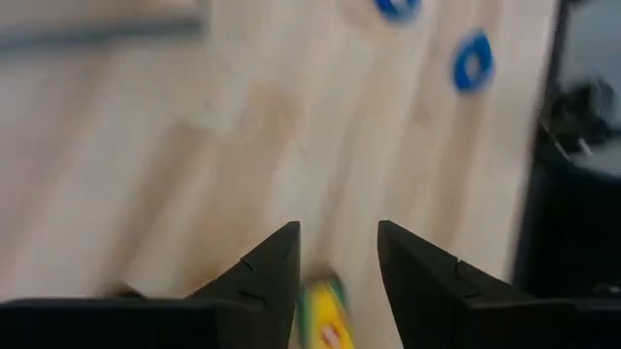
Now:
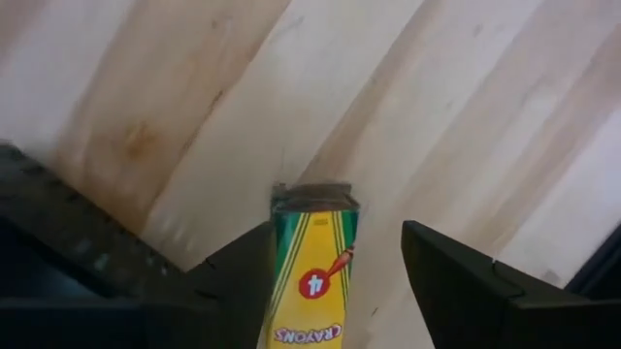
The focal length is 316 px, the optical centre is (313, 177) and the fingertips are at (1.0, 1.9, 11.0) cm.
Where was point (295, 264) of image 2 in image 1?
[316, 319]
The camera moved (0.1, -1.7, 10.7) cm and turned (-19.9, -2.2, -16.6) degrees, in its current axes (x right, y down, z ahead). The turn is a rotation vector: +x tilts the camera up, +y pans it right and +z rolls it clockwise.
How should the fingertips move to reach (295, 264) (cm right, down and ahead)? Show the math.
Same point in image 1: (316, 319)
Lens distortion: small
With the camera's turn undone = (316, 319) rotated by (19.9, 2.2, 16.6) degrees = (305, 199)
Disparity in y = 199 - 264 = -65 px
Pixels from centre = 199 - 177 = 22 px
Depth = (focal length * move down - pixels from centre * move ahead) / disparity = (316 * (-1.7) - 22 * 10.7) / (-65) = (-537.2 - 235.4) / (-65) = -772.6 / (-65) = 11.9 cm
Right of the camera = (x - centre x) * depth / focal length = (295 - 313) * 11.9 / 316 = -0.7 cm
Down from the camera = (y - centre y) * depth / focal length = (264 - 177) * 11.9 / 316 = 3.3 cm
Offset = (right, down, depth) - fingertips = (-0.7, 3.3, 11.9) - (1.0, 1.9, 11.0) = (-1.7, 1.4, 0.9) cm
Would the fingertips close on that exact spot? maybe
